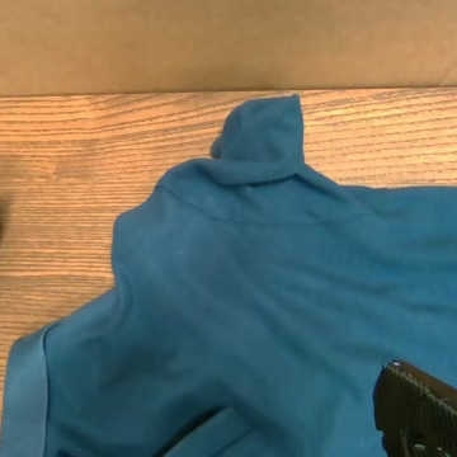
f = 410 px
**Question:** How far left or right, up or down, and forward or back must the fingertips move to reach the sleeve at (x=265, y=127)?
**Answer:** Right: 6.1 centimeters, up: 0.5 centimeters, forward: 24.0 centimeters

**Question:** What's the approach-axis offset to the shirt at (x=323, y=292) from the fingertips?
**Answer:** Approximately 17.4 centimeters

**Question:** does the gripper need to shift right to line up with the shirt at (x=323, y=292)
Yes or no?
**Answer:** Yes

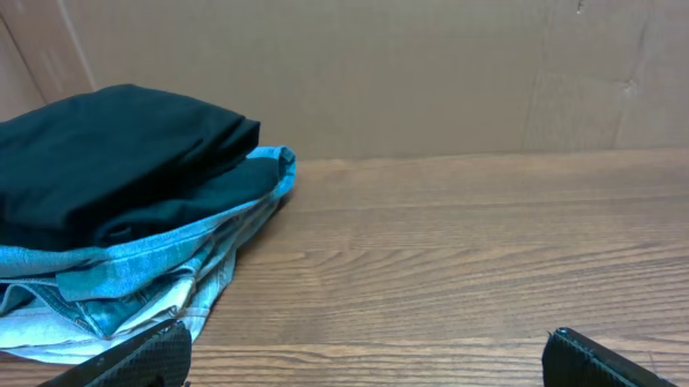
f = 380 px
**Question:** What's the approach-axis offset to the black garment at (x=104, y=146) from the fingertips?
**Answer:** Approximately 21.9 centimeters

**Question:** does the gripper need to shift right to line up with the black garment at (x=104, y=146)
Yes or no?
**Answer:** No

